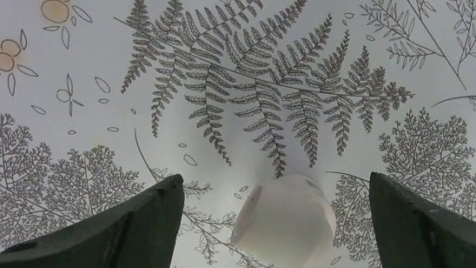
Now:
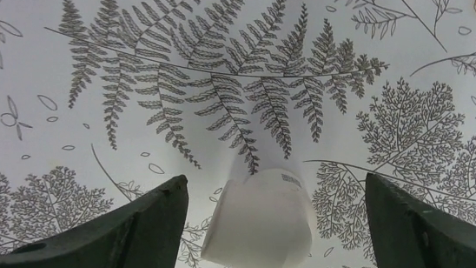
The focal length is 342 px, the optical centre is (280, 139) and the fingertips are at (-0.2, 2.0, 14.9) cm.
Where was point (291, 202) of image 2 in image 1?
[316, 203]
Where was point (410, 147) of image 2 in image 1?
[423, 172]
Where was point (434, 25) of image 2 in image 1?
[458, 65]
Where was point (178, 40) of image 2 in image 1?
[231, 46]
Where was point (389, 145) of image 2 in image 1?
[405, 167]
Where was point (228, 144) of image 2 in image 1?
[260, 146]
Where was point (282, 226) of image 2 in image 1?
[307, 223]
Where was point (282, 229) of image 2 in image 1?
[307, 226]
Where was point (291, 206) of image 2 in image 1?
[316, 207]
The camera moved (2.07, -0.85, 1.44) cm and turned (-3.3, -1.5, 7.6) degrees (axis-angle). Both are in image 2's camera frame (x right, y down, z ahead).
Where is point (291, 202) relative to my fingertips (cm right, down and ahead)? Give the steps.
Match in image 1: (316, 203)
Lens distortion: small
Without the rotation = (316, 203) rotated by (3.3, 1.5, -7.6) degrees = (332, 177)
Shift in x = 332 - 291 = 41 px
Pixels from centre = 332 - 280 = 52 px
Depth = (focal length * move right - pixels from centre * move ahead) / shift = (342 * 2.07 - 52 * 1.44) / 41 = (707.94 - 74.88) / 41 = 633.06 / 41 = 15.4 cm
Right of the camera = (x - centre x) * depth / focal length = (291 - 280) * 15.4 / 342 = 0.5 cm
Down from the camera = (y - centre y) * depth / focal length = (202 - 139) * 15.4 / 342 = 2.8 cm
Offset = (right, down, depth) - fingertips = (0.5, 2.8, 15.4) - (-0.2, 2.0, 14.9) = (0.7, 0.8, 0.5) cm
Between the fingers? yes
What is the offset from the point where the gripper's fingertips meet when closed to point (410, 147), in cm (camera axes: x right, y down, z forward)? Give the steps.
Match in image 1: (423, 172)
Lens distortion: small
Without the rotation = (423, 172) rotated by (3.3, 1.5, -7.6) degrees = (435, 133)
Shift in x = 435 - 410 = 25 px
Pixels from centre = 435 - 280 = 155 px
Depth = (focal length * move right - pixels from centre * move ahead) / shift = (342 * 2.07 - 155 * 1.44) / 25 = (707.94 - 223.2) / 25 = 484.74 / 25 = 19.4 cm
Right of the camera = (x - centre x) * depth / focal length = (410 - 280) * 19.4 / 342 = 7.4 cm
Down from the camera = (y - centre y) * depth / focal length = (147 - 139) * 19.4 / 342 = 0.5 cm
Offset = (right, down, depth) - fingertips = (7.4, 0.5, 19.4) - (-0.2, 2.0, 14.9) = (7.6, -1.5, 4.5) cm
Between the fingers? no
